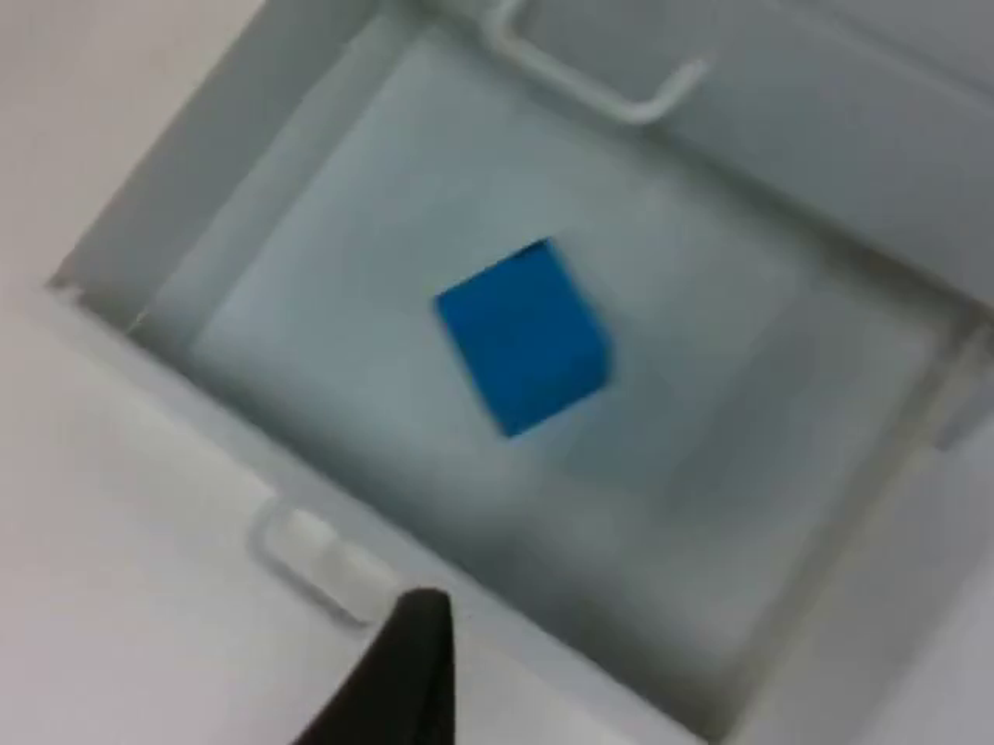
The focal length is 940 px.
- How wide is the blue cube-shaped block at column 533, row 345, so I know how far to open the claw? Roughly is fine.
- Around 5 cm
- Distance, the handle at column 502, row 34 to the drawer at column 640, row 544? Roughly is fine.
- Around 19 cm
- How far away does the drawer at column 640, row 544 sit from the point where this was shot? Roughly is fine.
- Around 37 cm
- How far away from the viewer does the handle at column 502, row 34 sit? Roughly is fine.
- Around 32 cm
